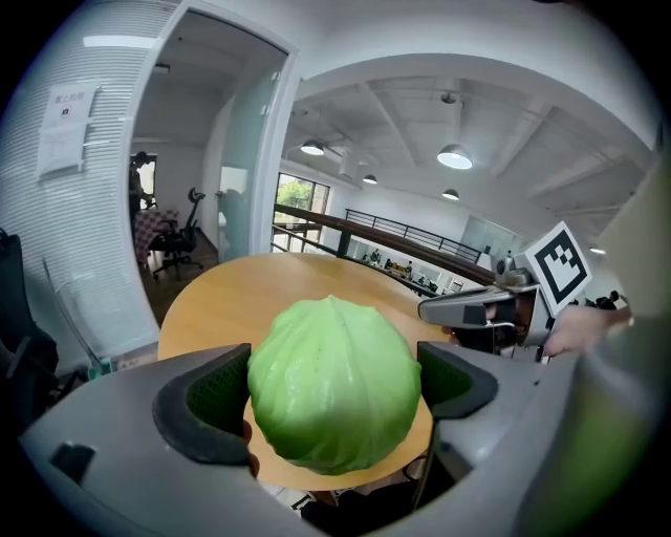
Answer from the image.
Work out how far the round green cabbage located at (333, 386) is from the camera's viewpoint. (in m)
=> 0.056 metres
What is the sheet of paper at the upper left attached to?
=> The paper is on the striped, glass-like wall panel next to the doorway.
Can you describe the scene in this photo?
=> A gripper holds a green, cabbage-like object in front of a round wooden table in a bright indoor space with white walls. Behind the table are a railing, hanging ceiling lights and a doorway into another room. A hand at the right is near another device that carries a black and white square marker.
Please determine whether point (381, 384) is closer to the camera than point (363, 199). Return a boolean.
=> true
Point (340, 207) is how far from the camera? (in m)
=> 6.720 metres
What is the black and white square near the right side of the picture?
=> It is a printed marker with a blocky pattern, attached to a gripper-like device.
